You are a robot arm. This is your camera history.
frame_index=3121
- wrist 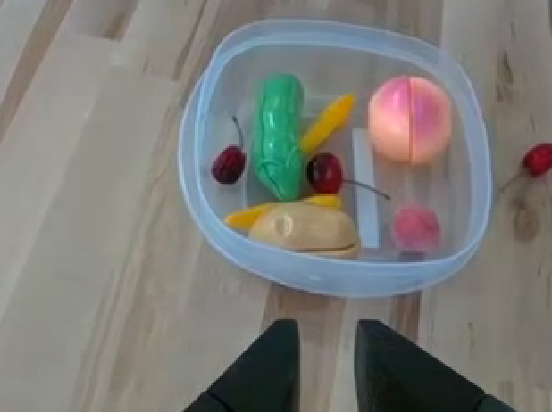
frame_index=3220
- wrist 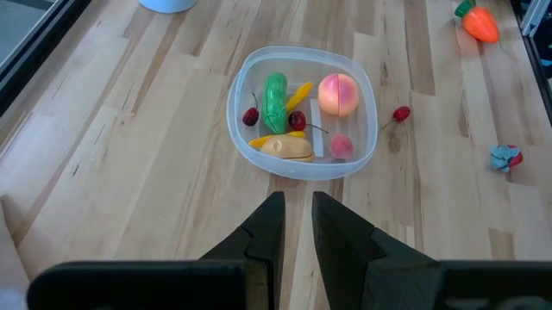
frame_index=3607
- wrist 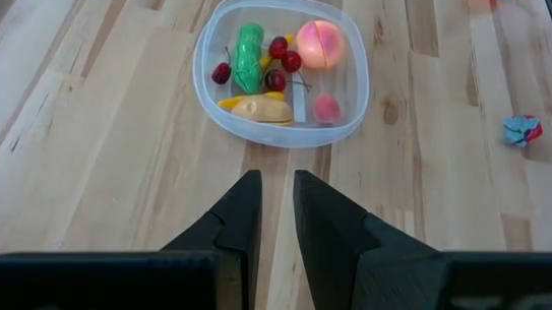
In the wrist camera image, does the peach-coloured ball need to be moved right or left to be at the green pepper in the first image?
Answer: Left
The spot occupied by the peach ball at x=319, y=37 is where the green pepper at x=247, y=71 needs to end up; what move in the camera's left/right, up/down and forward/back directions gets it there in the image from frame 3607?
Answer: Right by 2.9 in, up by 1.5 in, forward by 0.4 in
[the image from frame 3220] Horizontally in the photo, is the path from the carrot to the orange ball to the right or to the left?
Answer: Left
